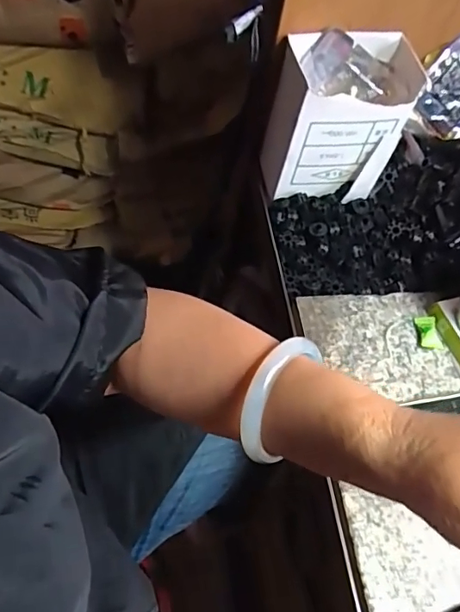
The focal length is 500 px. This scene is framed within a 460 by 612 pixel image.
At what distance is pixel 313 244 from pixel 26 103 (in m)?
0.748

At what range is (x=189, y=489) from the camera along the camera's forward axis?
534 mm

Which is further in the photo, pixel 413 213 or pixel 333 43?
pixel 413 213

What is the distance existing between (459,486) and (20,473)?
210 mm

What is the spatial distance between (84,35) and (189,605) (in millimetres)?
1038

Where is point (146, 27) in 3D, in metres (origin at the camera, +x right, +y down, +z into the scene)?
(-0.154, -0.498, 0.900)

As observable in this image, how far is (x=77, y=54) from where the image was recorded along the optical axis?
918mm

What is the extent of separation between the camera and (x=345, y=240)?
552 millimetres

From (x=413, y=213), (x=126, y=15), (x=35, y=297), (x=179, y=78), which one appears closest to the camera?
(x=35, y=297)

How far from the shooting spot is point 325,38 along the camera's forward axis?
1.663 ft

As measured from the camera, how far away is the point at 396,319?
50.9 cm

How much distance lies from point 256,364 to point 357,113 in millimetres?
344

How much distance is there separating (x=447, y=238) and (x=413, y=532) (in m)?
0.284

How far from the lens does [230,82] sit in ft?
3.243

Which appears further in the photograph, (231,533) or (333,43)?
(231,533)

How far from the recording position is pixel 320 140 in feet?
1.710

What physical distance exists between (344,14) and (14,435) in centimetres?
48.9

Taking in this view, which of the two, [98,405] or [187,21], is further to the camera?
[187,21]

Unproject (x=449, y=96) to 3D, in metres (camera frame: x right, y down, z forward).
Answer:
(0.234, -0.226, 0.577)

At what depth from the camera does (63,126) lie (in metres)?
1.037

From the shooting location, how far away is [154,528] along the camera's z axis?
0.532 m

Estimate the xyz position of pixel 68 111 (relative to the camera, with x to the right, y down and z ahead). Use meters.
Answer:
(-0.336, -0.398, 1.007)

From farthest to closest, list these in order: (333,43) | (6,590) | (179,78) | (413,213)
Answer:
(179,78), (413,213), (333,43), (6,590)
